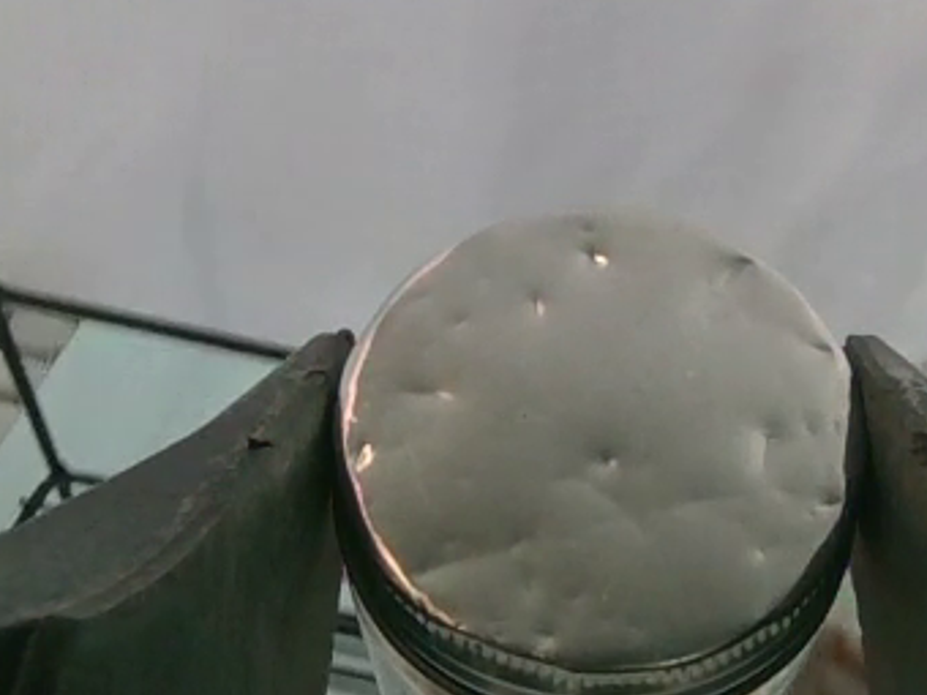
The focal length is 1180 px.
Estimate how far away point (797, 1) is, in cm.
42.8
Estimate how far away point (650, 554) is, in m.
0.118
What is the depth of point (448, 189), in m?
0.530
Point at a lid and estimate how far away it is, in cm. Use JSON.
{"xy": [593, 385], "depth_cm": 12.9}
